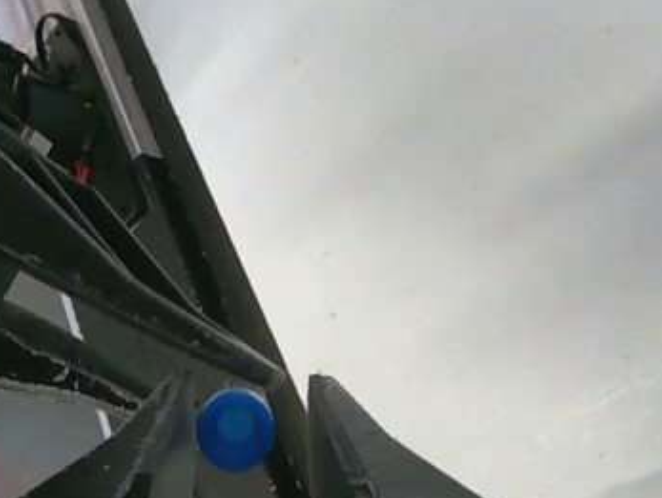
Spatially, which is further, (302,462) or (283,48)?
(283,48)

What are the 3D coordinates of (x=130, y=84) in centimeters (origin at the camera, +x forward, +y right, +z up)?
(55.6, -15.1, 12.3)

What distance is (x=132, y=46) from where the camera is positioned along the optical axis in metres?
0.559

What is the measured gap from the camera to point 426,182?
0.389m

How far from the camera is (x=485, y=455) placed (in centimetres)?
35.2

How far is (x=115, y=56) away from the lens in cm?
56.8

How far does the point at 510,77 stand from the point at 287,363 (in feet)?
0.636

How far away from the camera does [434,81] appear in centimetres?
39.3

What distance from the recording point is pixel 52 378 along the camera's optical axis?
145mm

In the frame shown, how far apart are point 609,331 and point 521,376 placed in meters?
0.044

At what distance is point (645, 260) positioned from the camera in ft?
1.055

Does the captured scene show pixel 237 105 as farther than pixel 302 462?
Yes

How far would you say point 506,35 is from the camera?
14.65 inches

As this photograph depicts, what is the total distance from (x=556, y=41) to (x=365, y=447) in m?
0.300

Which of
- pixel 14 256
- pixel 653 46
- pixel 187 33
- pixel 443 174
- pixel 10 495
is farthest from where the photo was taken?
pixel 10 495

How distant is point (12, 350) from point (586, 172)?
0.886ft

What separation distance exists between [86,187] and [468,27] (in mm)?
249

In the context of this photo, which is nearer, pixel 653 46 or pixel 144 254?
pixel 144 254

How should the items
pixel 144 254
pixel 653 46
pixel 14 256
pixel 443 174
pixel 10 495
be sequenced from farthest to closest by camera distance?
1. pixel 10 495
2. pixel 443 174
3. pixel 653 46
4. pixel 144 254
5. pixel 14 256

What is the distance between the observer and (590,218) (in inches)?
13.30

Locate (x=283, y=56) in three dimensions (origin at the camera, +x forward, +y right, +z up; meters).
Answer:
(0.460, -0.030, 0.116)

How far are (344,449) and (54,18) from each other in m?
0.590

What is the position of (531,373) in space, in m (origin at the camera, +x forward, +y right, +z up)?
(0.344, 0.090, -0.056)
